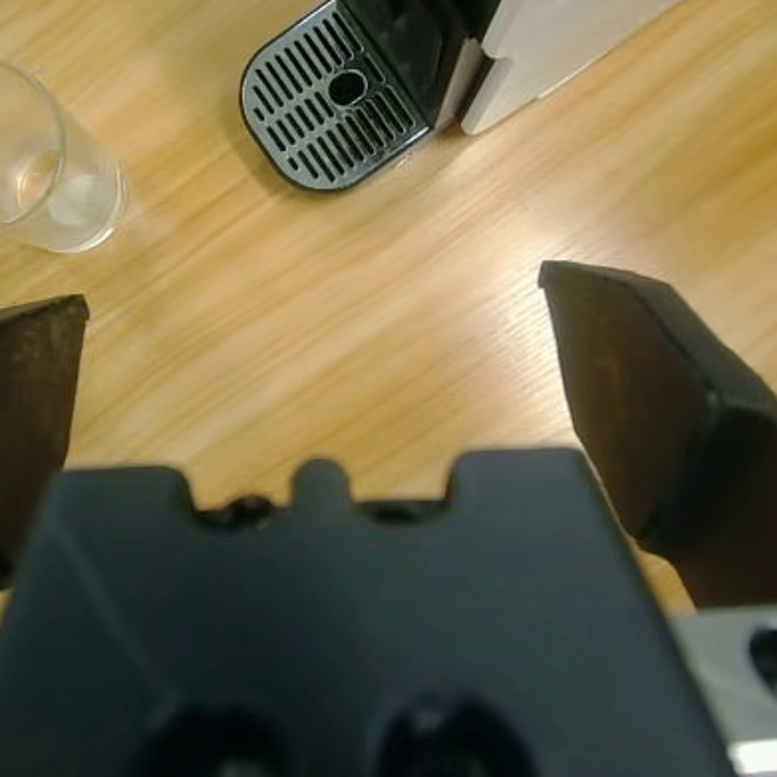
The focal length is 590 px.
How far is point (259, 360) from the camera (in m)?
0.32
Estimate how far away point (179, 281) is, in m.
0.33
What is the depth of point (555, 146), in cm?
31.8
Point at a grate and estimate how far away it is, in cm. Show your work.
Position in the image: (326, 106)
Endpoints: (277, 38), (371, 174)
Size in the image = sqrt((371 - 277)^2 + (174 - 38)^2) = 165 px
Real size ≈ 8.3 cm
Depth = focal length * real size / size in the image = 590 * 8.3 / 165 = 29.7 cm
